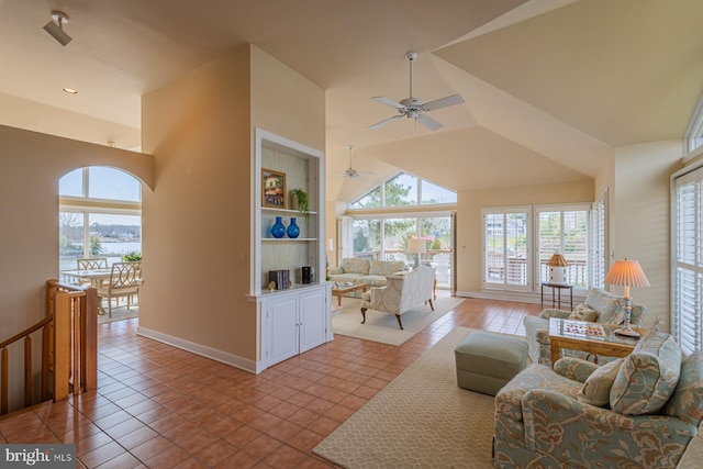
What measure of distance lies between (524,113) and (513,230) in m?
3.87

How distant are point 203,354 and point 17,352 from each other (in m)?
1.96

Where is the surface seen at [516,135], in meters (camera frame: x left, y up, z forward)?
(-3.02, 1.81, 5.96)

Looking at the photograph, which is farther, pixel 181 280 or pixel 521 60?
pixel 181 280

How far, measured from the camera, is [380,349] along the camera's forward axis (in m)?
4.41

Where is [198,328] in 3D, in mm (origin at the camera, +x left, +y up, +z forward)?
(1993, -1229, 4242)

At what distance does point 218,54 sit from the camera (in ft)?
12.9

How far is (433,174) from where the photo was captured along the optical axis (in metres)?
8.25

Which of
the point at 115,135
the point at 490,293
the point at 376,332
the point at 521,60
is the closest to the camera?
the point at 521,60

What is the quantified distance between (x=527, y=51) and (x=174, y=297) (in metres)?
5.23

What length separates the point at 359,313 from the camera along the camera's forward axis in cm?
647

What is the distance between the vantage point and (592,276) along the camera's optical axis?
264 inches

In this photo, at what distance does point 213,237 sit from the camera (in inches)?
160

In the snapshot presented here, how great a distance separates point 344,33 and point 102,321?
6.19 m

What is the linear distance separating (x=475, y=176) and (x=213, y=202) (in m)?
6.06

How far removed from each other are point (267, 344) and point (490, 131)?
5679 mm

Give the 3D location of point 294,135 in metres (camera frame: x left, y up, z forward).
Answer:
(0.74, 1.29, 4.25)

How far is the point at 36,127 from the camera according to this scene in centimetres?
591

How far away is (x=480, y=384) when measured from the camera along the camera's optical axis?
3.11 metres

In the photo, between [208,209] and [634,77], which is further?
[208,209]

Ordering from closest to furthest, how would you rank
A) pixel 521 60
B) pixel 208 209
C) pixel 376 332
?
pixel 521 60, pixel 208 209, pixel 376 332

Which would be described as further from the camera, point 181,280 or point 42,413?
point 181,280

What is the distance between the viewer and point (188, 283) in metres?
4.36
